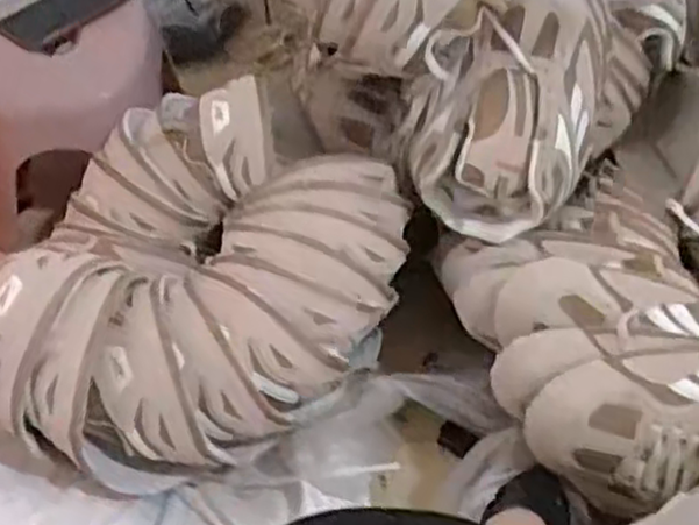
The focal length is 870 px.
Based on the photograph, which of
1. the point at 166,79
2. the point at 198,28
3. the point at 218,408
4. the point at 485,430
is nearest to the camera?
the point at 218,408

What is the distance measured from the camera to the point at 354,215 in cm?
77.6

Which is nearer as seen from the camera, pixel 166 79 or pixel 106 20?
pixel 106 20

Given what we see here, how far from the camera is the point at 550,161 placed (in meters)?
0.767

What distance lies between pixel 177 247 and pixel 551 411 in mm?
379

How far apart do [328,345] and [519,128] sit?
248mm

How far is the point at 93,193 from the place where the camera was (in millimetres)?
847

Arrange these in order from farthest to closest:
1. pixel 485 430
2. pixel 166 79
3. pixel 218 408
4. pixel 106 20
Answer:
pixel 166 79, pixel 106 20, pixel 485 430, pixel 218 408

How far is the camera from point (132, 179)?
0.854m

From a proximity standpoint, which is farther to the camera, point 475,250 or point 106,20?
point 106,20

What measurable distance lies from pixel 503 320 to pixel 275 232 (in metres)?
0.207

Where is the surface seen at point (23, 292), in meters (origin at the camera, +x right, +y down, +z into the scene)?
(-0.256, 0.024, 0.682)

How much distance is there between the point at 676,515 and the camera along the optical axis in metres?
0.599

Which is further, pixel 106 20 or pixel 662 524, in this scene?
pixel 106 20

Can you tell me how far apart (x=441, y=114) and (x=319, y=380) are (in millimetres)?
266

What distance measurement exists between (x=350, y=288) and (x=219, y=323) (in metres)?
0.113

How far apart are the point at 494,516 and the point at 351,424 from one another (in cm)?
15.0

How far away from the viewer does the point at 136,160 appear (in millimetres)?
857

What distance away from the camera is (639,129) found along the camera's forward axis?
996 millimetres

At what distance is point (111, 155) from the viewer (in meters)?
0.867

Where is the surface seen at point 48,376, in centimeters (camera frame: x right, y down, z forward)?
(-22.6, 8.6, 65.1)

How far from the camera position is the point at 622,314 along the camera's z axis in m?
0.705

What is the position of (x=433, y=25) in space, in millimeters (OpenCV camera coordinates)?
(69, -196, 723)
